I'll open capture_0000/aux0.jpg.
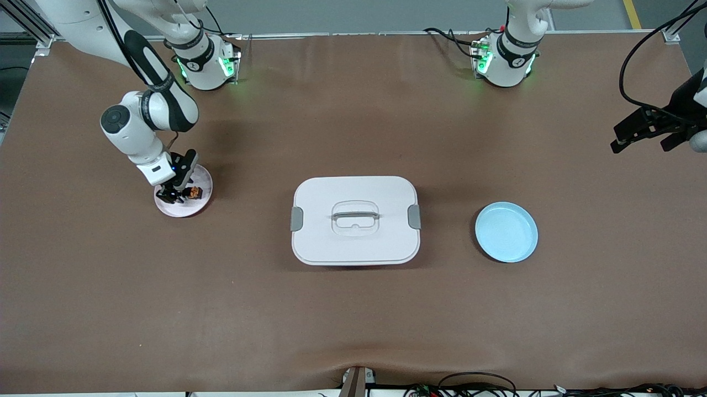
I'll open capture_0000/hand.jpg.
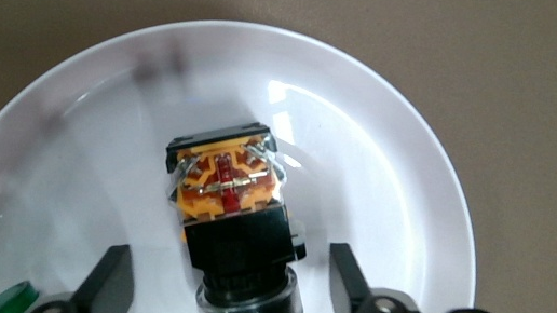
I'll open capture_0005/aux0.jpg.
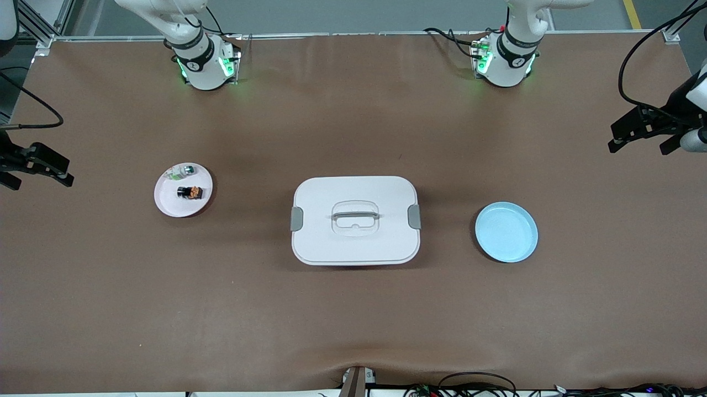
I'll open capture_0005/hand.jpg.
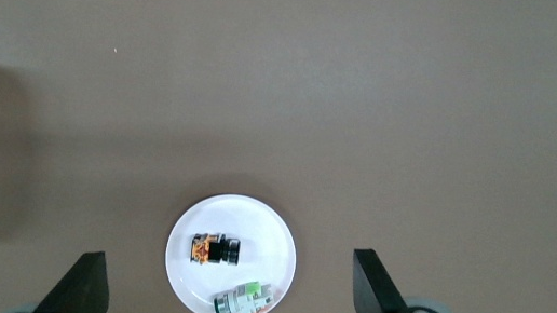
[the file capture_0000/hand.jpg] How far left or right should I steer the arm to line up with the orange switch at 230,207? Right: 2 millimeters.
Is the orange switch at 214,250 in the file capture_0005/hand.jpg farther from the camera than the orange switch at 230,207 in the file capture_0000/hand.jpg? Yep.
